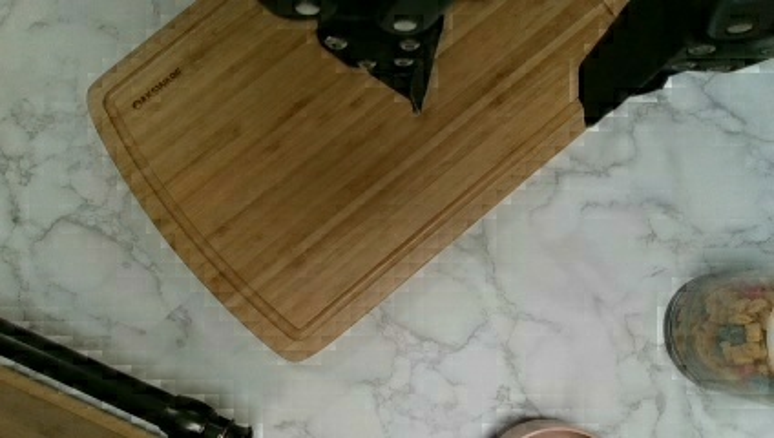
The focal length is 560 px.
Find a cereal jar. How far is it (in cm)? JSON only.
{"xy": [725, 333], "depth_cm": 39.1}
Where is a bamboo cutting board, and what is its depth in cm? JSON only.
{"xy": [320, 192], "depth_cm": 46.4}
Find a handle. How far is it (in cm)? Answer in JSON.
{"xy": [110, 393], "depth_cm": 37.1}
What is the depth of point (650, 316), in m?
0.468
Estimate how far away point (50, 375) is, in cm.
37.2
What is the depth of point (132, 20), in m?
0.505
